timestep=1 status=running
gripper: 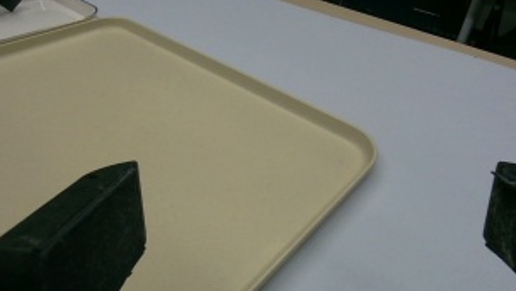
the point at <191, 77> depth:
0.378 meters
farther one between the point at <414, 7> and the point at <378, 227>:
the point at <414, 7>
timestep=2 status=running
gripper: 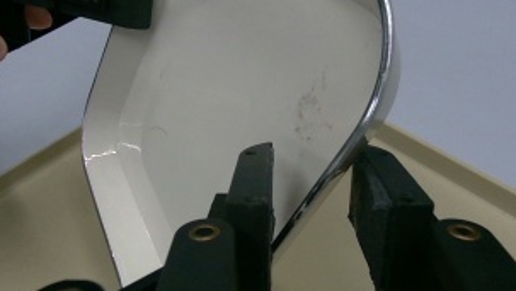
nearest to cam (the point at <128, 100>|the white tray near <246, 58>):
the white tray near <246, 58>
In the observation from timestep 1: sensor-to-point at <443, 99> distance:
0.360 meters
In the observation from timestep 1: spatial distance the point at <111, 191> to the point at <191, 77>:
0.313 meters
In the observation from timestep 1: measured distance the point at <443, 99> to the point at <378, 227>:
0.191 meters
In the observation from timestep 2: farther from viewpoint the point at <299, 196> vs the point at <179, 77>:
the point at <179, 77>
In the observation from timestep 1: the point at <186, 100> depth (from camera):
0.344 meters
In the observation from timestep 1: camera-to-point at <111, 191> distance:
0.077 meters
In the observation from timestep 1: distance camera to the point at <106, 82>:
0.368 meters
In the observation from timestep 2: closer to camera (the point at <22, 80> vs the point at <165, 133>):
the point at <165, 133>
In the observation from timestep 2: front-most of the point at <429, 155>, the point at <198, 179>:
the point at <198, 179>
